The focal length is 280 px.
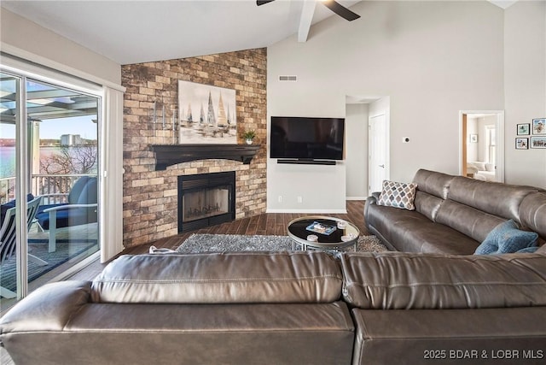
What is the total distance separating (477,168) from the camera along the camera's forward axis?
25.6ft

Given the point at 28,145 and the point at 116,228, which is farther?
the point at 116,228

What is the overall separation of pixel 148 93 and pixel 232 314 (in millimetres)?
3898

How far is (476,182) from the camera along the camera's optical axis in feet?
10.1

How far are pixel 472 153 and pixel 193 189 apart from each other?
9.20 m

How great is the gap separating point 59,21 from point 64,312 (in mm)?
2783

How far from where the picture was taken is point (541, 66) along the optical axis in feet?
16.8

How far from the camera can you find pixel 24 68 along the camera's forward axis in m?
2.29

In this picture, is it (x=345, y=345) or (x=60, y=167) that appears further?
(x=60, y=167)

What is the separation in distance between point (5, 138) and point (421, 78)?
6433 mm

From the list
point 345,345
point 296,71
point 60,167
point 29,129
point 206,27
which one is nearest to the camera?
point 345,345

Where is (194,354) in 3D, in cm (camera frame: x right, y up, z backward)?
(-23, -50, -80)

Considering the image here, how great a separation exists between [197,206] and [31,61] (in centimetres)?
292

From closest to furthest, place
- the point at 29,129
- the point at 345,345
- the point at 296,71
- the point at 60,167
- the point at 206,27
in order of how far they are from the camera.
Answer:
the point at 345,345, the point at 29,129, the point at 60,167, the point at 206,27, the point at 296,71

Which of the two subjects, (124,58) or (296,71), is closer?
(124,58)

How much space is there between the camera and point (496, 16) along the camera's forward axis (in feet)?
18.2

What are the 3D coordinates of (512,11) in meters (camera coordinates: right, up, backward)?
(4.70, 3.35, -5.41)

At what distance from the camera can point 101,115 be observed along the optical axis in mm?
3379

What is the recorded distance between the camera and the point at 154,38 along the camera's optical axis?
333 cm

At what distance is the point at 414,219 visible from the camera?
3377mm

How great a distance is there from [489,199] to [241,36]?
4142mm

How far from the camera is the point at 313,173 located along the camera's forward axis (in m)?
5.72

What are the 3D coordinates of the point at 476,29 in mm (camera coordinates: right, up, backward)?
(4088, 3068, -5527)
